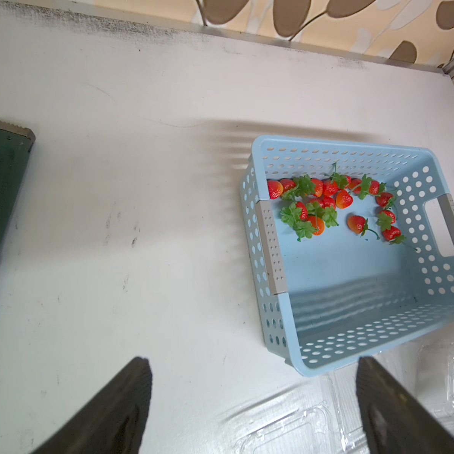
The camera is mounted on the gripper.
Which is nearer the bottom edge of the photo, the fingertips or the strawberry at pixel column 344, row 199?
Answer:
The fingertips.
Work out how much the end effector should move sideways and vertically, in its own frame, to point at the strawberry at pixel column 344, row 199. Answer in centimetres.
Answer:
Right: 13.2 cm, then down: 4.8 cm.
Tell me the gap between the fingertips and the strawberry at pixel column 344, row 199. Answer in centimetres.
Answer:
31.6 cm.
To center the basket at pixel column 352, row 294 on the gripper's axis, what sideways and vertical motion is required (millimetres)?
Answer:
Right: 133 mm, then down: 145 mm.
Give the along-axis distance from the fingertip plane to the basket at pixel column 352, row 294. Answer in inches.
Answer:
8.0 in.
